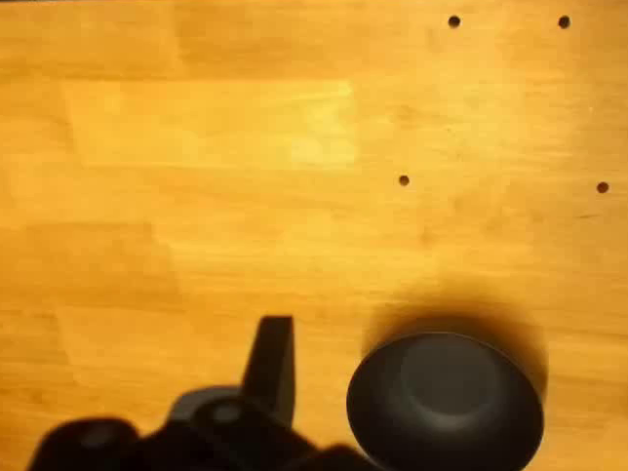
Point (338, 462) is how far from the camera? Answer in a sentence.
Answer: From the viewpoint of this photo, point (338, 462) is 9.3 cm away.
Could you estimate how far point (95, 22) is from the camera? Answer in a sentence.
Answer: Point (95, 22) sits 62.8 cm from the camera.
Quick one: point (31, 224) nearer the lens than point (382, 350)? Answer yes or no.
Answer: No
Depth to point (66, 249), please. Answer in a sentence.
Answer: The camera is separated from point (66, 249) by 73.4 cm.
